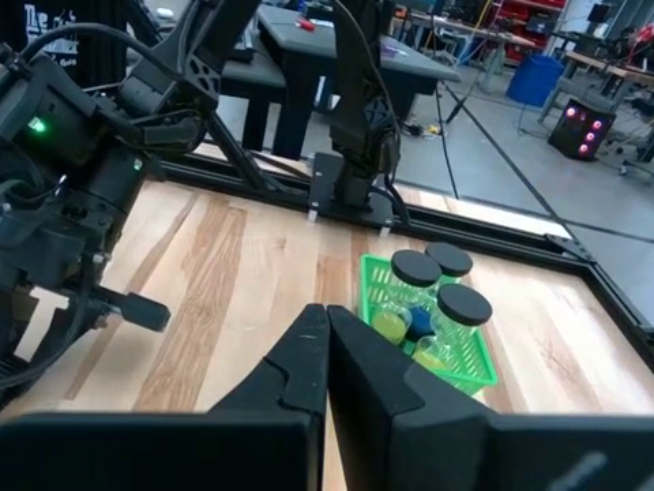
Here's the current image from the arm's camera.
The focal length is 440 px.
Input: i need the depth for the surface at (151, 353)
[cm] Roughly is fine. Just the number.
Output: 37
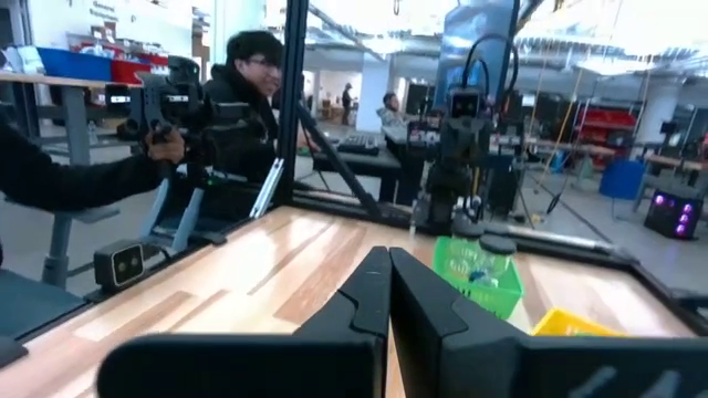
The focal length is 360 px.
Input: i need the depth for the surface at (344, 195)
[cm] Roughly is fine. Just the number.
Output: 91
